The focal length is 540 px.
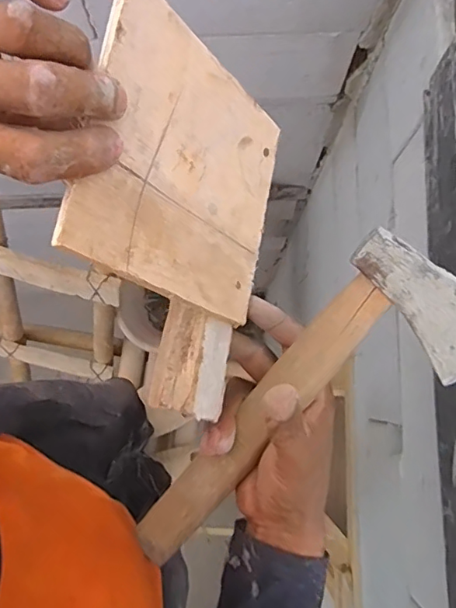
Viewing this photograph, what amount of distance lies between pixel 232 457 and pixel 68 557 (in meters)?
0.12

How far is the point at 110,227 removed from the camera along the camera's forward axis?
10.10 inches

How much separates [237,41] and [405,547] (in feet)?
2.65

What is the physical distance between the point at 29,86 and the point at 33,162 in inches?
1.19

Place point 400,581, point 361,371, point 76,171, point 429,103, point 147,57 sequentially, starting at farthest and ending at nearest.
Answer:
point 361,371 → point 400,581 → point 429,103 → point 147,57 → point 76,171

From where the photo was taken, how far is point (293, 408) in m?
0.30

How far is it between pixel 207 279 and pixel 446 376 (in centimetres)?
15.6

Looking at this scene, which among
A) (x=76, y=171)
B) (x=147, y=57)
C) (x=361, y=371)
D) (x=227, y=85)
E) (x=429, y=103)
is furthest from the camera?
(x=361, y=371)

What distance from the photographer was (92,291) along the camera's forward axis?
3.576 ft

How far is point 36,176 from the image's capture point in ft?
0.72

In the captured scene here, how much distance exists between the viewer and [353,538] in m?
1.01

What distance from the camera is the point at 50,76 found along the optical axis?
0.20m

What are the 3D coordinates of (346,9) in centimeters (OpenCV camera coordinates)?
(18.1, -45.2, 80.4)

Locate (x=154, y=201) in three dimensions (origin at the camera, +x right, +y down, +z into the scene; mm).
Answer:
(-39, -55, 281)

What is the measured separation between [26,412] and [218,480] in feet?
0.85

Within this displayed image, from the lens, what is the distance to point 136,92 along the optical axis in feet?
0.87

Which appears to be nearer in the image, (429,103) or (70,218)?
(70,218)

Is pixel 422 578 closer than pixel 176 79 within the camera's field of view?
No

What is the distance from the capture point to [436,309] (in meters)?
0.32

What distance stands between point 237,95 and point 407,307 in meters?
0.17

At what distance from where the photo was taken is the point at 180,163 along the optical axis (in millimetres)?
297

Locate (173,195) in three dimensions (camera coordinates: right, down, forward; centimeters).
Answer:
(-3.0, -6.1, 29.4)

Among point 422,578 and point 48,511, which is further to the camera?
point 422,578
